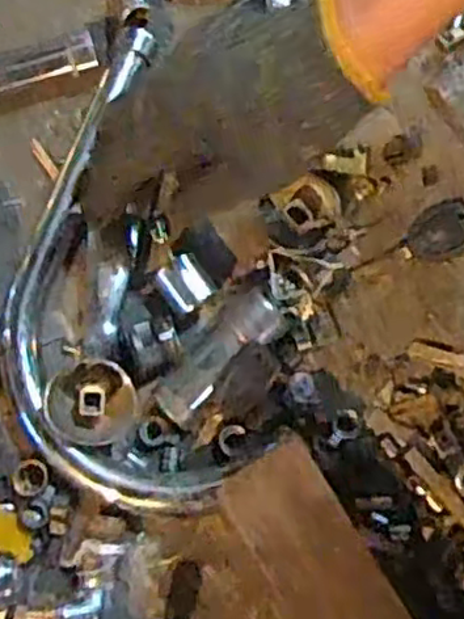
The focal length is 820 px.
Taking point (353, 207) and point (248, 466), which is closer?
point (248, 466)

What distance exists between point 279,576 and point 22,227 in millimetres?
246

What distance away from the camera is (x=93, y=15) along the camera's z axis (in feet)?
1.685

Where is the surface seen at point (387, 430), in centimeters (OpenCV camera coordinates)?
(8.5, 6.5, 46.3)

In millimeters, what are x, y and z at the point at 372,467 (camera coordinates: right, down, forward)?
(76, 84, 464)

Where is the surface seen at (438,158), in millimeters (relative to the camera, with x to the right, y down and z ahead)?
(122, -89, 477)

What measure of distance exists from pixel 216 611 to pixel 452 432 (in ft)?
0.511

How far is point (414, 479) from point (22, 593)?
0.691ft

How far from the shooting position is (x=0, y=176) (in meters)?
0.502

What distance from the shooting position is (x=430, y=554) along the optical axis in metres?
0.450

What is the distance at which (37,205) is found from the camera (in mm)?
500

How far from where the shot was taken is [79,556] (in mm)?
435

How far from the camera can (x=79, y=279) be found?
474 millimetres

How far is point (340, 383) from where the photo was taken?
1.545ft

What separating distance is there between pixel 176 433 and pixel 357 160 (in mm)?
190

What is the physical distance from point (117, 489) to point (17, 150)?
215 millimetres

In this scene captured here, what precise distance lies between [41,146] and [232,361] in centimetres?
17.9

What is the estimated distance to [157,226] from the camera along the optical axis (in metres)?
0.482

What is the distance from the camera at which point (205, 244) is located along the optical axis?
1.576 feet
